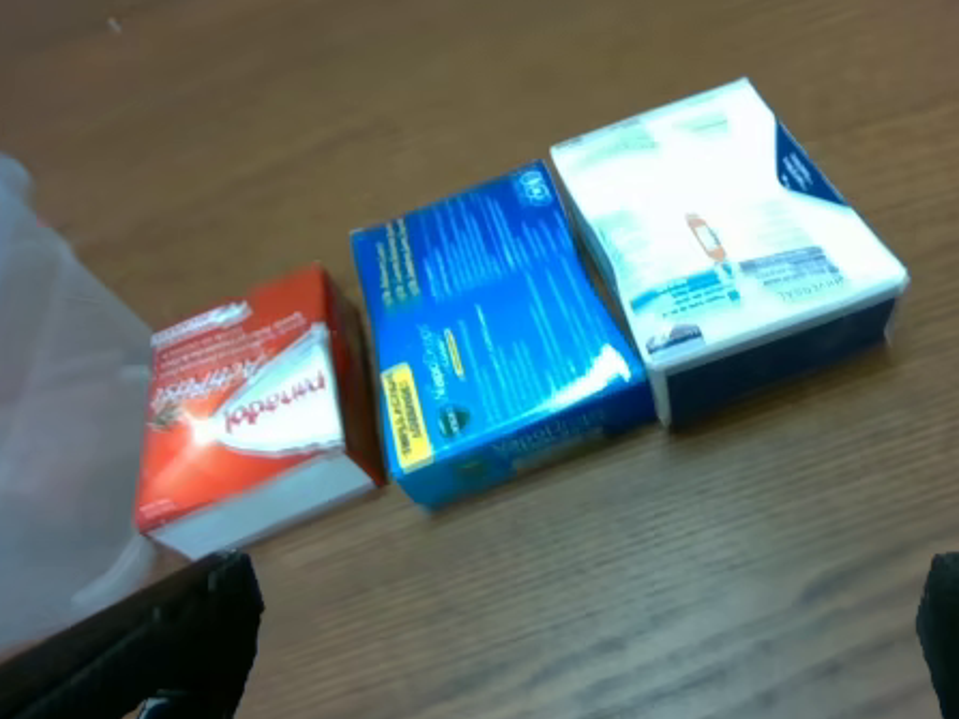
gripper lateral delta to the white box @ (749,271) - Right 2.0 inches
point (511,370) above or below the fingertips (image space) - Above
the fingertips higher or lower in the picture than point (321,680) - Higher
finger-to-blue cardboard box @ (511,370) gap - 5.0 inches
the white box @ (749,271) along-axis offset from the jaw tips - 4.9 inches
